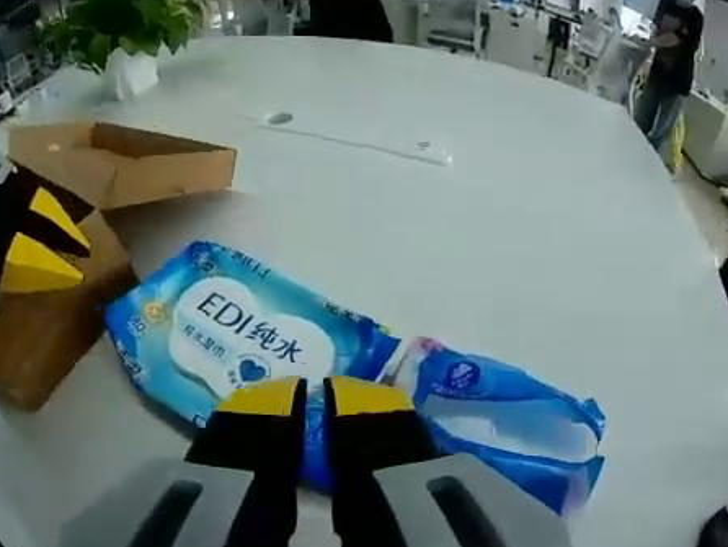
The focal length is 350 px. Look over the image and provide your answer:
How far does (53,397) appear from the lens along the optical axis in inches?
6.75

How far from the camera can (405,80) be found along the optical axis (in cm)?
58.7

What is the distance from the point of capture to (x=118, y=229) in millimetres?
293

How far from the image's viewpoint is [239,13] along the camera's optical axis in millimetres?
2509

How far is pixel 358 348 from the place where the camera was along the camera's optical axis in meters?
0.198

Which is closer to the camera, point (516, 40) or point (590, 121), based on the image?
point (590, 121)

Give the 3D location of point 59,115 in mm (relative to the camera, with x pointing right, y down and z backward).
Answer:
(-760, -379, -542)

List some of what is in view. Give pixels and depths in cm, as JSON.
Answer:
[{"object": "open shoe box", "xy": [49, 340], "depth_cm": 16.4}, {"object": "white desk", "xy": [506, 250], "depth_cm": 30.0}, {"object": "wipes pack", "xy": [255, 350], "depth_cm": 19.0}]

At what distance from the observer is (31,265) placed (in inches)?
4.18

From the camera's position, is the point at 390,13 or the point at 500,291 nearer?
the point at 500,291

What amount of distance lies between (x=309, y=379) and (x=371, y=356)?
37mm

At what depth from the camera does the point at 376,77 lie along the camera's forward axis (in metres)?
0.593

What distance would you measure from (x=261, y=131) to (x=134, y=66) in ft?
1.420

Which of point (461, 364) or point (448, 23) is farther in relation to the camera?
point (448, 23)

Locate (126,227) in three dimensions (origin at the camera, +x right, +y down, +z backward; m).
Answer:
(-0.247, -0.042, -0.296)

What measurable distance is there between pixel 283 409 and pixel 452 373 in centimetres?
10.6

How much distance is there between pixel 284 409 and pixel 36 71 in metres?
6.813

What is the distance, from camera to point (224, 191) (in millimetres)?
339
